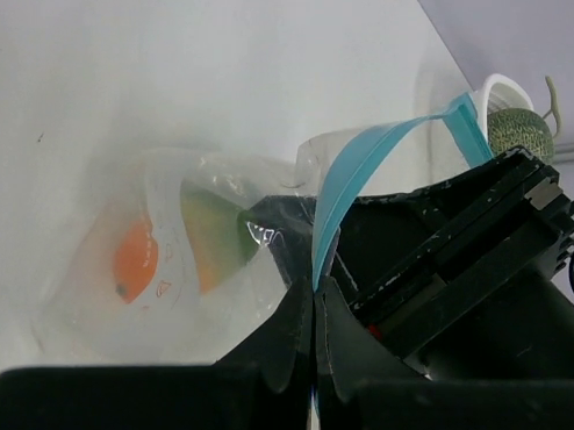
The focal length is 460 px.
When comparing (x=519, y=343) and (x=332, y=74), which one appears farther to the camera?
(x=332, y=74)

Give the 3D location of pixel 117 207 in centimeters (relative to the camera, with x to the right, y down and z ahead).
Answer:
(-10.8, -0.5, 29.6)

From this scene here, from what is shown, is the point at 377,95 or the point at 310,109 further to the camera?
the point at 377,95

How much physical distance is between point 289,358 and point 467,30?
717 millimetres

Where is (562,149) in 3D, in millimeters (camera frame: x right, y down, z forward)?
(533, -127, 848)

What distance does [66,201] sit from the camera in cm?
27.4

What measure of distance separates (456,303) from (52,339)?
22.8 centimetres

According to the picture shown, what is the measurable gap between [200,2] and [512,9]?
0.479 m

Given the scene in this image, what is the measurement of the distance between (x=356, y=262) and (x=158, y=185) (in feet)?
0.602

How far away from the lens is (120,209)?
29.7 cm

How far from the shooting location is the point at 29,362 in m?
0.253

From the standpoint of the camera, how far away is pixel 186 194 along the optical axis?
0.326 metres

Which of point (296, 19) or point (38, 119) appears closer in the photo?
point (38, 119)

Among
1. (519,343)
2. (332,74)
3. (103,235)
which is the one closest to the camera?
(519,343)

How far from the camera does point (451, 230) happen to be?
0.498ft

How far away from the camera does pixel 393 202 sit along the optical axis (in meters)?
0.173

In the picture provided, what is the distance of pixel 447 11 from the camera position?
65.1 centimetres

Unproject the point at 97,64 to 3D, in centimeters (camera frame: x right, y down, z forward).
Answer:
(-11.9, -9.4, 29.3)

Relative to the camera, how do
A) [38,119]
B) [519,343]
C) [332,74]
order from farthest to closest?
[332,74], [38,119], [519,343]

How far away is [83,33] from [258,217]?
6.97 inches

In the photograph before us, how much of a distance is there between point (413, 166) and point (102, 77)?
393 millimetres

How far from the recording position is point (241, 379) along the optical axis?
3.6 cm

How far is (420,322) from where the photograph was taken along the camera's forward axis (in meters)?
0.144
